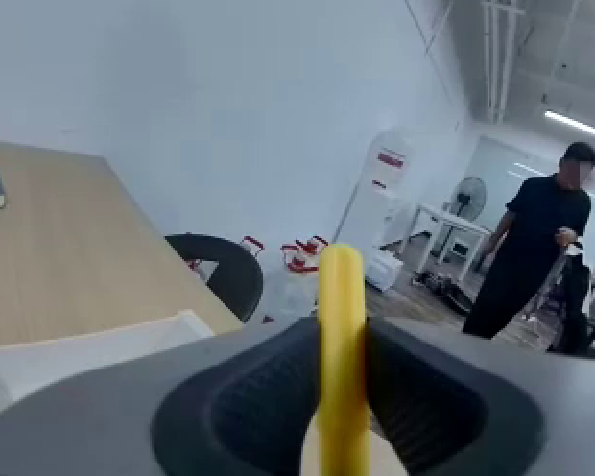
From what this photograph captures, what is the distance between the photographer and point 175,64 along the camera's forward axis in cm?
78.5

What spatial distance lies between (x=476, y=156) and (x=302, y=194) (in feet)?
14.269

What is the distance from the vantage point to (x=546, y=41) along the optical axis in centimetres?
261.4

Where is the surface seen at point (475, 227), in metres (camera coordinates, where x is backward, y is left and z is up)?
(-3.200, -2.181, 0.058)

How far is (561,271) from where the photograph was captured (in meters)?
1.379

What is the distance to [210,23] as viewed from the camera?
776mm

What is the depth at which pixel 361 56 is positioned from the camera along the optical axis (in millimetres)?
1427

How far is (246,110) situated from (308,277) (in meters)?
0.772

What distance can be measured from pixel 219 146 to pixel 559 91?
574.3cm

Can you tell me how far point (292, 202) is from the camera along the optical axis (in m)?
1.636

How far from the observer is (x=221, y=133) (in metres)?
1.063

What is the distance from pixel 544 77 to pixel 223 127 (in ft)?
18.480

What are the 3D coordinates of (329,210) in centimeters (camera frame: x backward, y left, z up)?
(-200.6, -21.9, 19.0)

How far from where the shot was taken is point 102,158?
780 mm

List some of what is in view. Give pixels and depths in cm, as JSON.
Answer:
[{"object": "screwdriver", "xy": [338, 371], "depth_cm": 10.5}]

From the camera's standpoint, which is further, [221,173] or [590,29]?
[590,29]

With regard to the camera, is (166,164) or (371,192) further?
(371,192)

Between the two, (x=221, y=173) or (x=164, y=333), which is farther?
(x=221, y=173)
